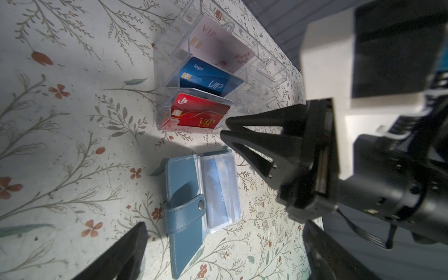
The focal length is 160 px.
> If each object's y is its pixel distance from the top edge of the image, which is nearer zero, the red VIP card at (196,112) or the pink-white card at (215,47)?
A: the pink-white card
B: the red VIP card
A: the pink-white card
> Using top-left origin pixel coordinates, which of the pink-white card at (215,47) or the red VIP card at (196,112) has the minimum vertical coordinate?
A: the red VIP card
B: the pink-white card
B: the pink-white card
